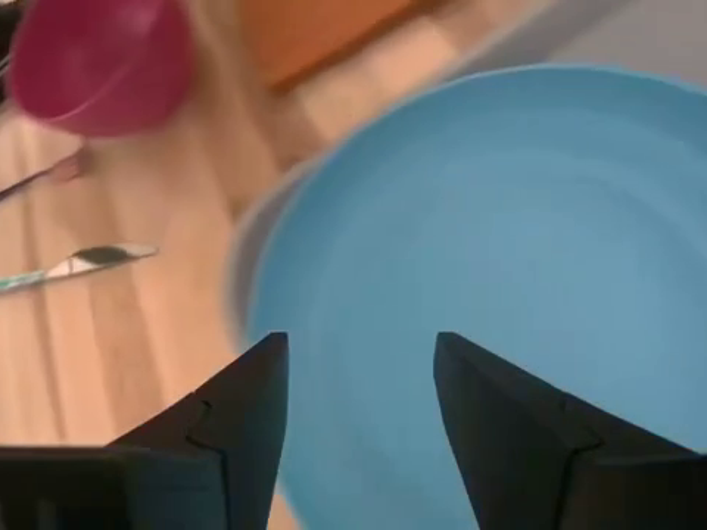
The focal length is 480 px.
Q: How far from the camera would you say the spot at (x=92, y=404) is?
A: 31.7 cm.
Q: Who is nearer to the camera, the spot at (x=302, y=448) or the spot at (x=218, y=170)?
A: The spot at (x=302, y=448).
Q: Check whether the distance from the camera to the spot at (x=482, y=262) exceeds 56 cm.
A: No.
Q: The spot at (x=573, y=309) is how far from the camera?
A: 22.9 cm.
